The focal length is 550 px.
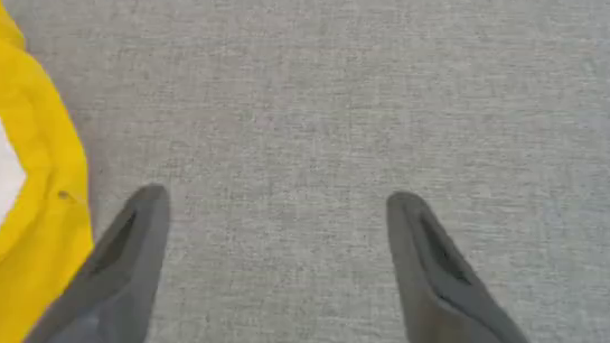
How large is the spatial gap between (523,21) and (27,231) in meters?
0.197

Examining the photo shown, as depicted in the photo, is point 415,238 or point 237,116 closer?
point 415,238

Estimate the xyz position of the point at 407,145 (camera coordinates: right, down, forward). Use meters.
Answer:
(0.036, -0.009, 0.197)

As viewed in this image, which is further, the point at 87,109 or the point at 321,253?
the point at 87,109

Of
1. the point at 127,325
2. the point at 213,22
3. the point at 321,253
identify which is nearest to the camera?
the point at 127,325

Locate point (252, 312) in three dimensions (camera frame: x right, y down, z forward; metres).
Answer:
(-0.016, 0.043, 0.171)

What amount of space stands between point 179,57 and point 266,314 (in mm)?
107

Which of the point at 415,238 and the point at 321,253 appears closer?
the point at 415,238

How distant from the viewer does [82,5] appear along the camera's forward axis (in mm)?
230

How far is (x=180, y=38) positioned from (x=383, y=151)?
0.310 ft

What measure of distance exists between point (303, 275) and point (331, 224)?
19mm

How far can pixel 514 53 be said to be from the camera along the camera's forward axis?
21.5 centimetres

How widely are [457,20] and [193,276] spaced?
142 mm

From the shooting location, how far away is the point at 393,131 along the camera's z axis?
20.0 centimetres

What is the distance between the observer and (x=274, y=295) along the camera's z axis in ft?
0.568

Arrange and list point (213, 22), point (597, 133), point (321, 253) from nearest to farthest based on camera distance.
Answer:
point (321, 253) < point (597, 133) < point (213, 22)

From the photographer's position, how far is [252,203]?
0.616 ft

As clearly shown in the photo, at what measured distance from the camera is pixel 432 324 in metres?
0.084

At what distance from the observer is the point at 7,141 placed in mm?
165

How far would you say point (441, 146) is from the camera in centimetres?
19.7

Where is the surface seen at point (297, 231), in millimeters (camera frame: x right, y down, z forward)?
(-2, 20, 183)

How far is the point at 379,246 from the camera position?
0.180m
